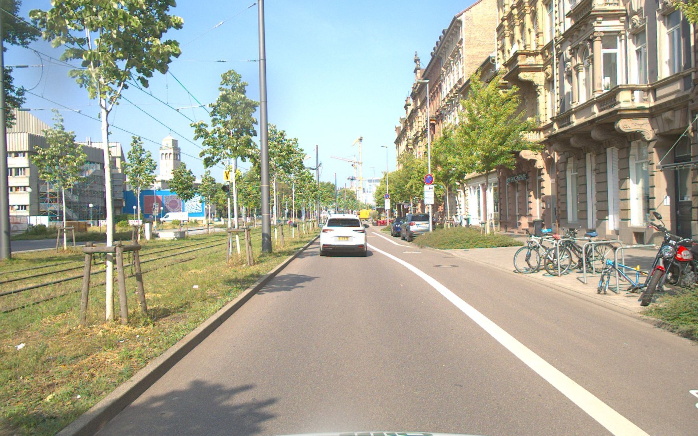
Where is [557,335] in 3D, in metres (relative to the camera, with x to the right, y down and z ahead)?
(2.62, 1.49, 7.58)

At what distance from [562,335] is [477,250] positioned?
16.3m

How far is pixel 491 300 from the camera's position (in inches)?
423

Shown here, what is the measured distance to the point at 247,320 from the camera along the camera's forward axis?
28.2 feet

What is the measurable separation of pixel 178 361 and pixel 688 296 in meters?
6.84

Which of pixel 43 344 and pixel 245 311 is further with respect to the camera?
pixel 245 311

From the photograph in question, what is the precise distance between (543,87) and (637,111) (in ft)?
40.9

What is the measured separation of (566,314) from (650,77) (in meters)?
15.5

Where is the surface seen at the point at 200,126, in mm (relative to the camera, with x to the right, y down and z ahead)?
(-4609, -2510, 17521)

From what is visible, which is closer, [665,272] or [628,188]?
[665,272]

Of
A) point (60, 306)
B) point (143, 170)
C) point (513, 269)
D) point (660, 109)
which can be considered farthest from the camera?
point (143, 170)

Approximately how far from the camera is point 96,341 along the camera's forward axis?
6.86 metres

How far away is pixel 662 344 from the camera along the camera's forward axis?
703cm

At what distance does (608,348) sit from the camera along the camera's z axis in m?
6.85

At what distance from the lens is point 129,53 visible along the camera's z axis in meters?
7.35

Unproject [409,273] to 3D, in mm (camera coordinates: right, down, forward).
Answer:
(1450, 1503, 15670)

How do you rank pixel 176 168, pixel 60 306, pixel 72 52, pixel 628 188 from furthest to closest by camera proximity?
pixel 176 168 > pixel 628 188 > pixel 60 306 > pixel 72 52

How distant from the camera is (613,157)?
981 inches

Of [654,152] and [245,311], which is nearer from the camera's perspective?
[245,311]

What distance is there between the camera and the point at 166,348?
6.41 m

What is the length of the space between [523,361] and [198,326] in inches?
160

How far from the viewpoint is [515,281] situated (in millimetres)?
13618

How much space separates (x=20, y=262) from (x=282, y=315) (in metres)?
17.3
